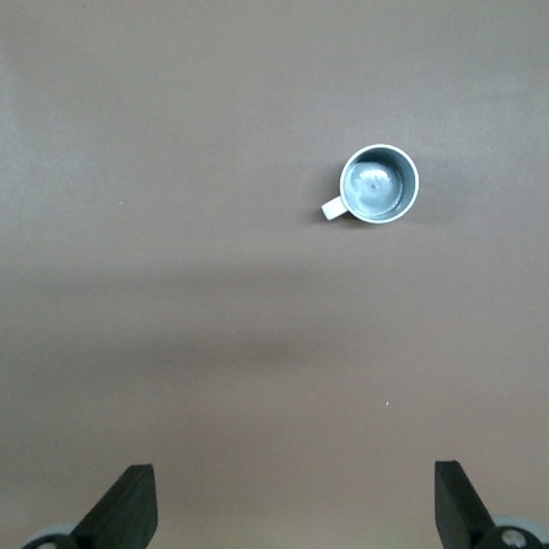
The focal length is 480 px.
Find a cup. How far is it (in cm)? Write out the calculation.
Pixel: (378, 183)
Opposite edges: (340, 180), (417, 187)
Size in the image = √((417 - 340)² + (187 - 180)²) = 77 px
Real size ≈ 9.2 cm
Depth = focal length × real size / size in the image = 480 × 9.2 / 77 = 57.4 cm
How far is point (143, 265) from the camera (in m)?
0.628
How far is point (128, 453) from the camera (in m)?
0.687
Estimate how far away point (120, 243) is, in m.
0.623
